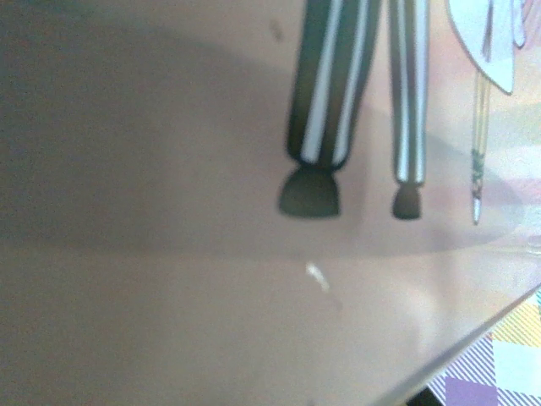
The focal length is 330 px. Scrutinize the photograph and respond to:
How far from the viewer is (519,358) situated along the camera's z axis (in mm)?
645

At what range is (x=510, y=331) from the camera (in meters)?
0.67

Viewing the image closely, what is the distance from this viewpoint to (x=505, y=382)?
2.069 feet
